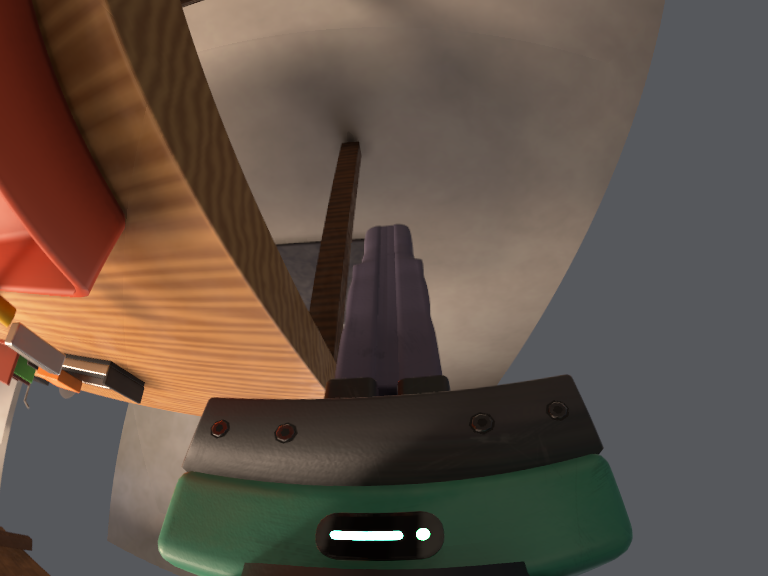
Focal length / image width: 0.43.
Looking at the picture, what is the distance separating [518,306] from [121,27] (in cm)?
180.5

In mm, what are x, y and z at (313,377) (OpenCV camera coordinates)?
(-70, 89, 317)

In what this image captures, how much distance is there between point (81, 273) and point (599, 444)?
0.187 metres

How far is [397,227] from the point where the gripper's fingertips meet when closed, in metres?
0.012

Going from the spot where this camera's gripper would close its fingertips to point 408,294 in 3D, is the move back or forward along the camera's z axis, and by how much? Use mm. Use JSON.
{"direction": "back", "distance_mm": 58}

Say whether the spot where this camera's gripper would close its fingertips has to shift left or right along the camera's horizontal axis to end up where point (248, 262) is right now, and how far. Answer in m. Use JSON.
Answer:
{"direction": "left", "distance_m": 0.084}

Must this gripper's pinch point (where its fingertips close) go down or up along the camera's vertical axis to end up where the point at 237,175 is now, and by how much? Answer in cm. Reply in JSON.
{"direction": "up", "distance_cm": 4.1}

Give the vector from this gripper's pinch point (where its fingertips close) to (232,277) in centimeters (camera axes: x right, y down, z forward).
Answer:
(-9.2, 1.8, 1.6)

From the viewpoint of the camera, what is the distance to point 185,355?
0.291 meters

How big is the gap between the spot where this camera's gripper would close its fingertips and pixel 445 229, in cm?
110.1

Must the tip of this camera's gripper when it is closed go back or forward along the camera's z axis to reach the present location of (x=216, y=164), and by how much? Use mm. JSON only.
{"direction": "back", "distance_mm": 19}

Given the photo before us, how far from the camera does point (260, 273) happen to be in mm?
204

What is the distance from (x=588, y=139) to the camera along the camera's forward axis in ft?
2.793

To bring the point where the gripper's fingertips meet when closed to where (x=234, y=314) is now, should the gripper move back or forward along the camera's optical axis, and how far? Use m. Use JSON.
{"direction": "forward", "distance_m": 0.052}

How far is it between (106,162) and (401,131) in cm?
89.9

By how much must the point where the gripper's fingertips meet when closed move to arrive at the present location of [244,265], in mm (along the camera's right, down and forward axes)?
(-84, 11, 16)

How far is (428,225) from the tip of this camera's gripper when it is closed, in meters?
1.077

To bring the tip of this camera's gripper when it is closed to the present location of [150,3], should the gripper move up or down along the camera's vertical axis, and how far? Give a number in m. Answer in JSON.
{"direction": "up", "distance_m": 0.090}

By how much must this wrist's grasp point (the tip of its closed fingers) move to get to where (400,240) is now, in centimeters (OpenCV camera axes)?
(0.5, 0.3, -2.2)

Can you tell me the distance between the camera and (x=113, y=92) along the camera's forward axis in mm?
83
